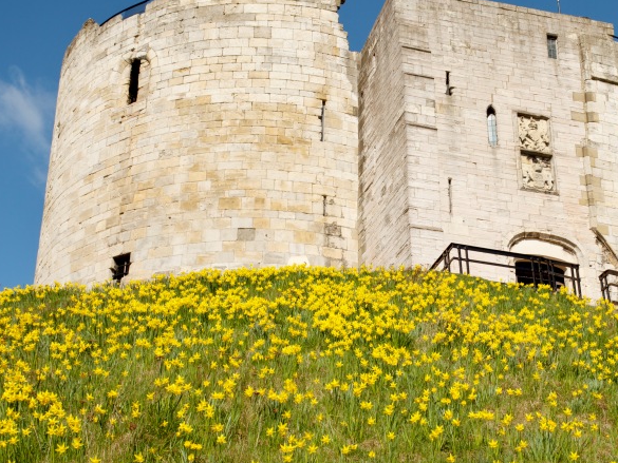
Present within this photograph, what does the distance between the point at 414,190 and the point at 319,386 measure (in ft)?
30.0

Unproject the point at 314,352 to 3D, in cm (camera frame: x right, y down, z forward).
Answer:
(6, 136, 1082)

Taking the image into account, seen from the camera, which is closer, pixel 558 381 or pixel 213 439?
pixel 213 439

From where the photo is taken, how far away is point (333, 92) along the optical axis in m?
22.0

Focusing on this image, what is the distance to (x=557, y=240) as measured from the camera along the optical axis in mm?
19190

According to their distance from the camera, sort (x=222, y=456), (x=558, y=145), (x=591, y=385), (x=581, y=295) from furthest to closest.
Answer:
1. (x=558, y=145)
2. (x=581, y=295)
3. (x=591, y=385)
4. (x=222, y=456)

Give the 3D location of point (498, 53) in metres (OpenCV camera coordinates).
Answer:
(4.15, -3.92, 20.93)

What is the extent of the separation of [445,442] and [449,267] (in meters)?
8.82

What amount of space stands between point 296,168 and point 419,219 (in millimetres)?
3663

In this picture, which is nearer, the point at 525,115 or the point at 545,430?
the point at 545,430

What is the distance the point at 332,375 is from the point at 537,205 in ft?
34.2

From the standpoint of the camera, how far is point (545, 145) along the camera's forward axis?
20152 millimetres

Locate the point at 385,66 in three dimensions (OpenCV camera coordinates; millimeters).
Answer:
(1654, -3589, 20909)

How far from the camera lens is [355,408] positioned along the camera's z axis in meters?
9.32

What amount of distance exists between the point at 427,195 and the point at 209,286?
5.41m

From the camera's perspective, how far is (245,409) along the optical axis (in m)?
9.19

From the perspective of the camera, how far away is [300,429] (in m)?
8.90

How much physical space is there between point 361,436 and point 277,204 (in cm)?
1183

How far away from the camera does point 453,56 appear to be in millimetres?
20550

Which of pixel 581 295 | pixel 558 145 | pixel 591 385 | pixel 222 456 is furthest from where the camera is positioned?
pixel 558 145

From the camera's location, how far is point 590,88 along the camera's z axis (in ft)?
69.1

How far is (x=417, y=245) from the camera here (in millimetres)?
17966
